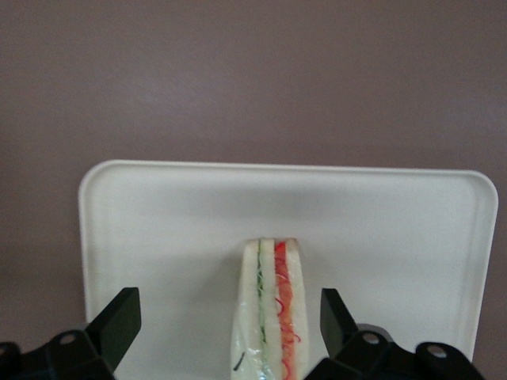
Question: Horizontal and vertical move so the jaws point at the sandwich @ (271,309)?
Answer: 25 mm right and 54 mm down

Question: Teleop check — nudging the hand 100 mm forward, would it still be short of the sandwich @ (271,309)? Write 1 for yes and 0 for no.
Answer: 0

